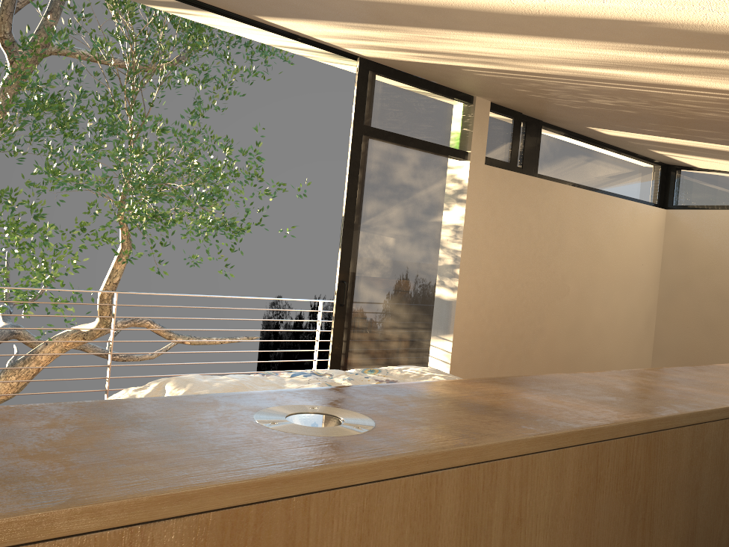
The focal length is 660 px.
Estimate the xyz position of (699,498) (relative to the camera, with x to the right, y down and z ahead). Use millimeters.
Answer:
(546, 366, 1051)

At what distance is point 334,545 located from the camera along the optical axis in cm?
61

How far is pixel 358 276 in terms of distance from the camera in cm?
448

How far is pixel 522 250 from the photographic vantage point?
543cm

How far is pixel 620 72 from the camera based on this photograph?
3.20 meters

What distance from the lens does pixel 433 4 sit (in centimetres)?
273

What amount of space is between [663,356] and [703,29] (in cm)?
511

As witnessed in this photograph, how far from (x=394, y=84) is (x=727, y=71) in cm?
228

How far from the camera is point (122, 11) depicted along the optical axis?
23.9ft

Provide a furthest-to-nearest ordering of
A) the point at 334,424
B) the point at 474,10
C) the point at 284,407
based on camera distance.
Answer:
the point at 334,424
the point at 474,10
the point at 284,407

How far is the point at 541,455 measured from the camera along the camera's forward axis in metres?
0.79

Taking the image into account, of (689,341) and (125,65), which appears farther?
(125,65)

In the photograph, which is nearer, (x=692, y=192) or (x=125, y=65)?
(x=692, y=192)

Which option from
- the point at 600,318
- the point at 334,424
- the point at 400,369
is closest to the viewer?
the point at 400,369

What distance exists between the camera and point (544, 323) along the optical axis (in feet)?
18.6

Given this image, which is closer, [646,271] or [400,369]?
[400,369]

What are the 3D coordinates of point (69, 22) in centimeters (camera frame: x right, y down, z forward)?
(-323, -275, 742)

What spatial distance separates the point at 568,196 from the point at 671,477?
504 cm

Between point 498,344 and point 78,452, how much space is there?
195 inches

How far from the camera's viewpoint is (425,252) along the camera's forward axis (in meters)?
4.82

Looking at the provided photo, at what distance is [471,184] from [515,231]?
63cm

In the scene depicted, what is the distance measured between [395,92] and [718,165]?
349cm

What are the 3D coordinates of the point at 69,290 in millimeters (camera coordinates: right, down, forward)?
(-1906, 108, 4401)
